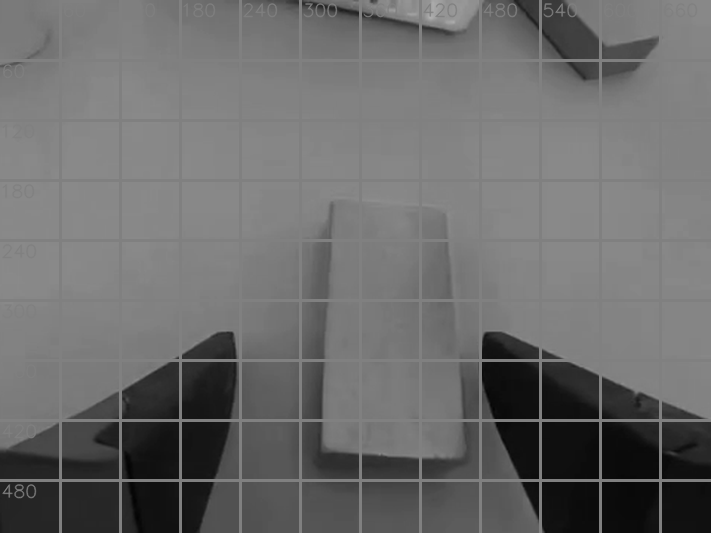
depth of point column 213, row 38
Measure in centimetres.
16.4 cm.
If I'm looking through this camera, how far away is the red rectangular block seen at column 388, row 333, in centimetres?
10.1 cm.
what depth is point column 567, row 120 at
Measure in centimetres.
16.6 cm.
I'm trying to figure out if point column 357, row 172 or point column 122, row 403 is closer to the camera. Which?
Point column 122, row 403.
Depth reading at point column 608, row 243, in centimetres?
14.3 cm.
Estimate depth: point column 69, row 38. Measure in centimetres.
15.6 cm.
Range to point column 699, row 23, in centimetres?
20.3 cm.
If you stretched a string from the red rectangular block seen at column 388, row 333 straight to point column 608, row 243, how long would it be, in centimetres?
7.9 cm.
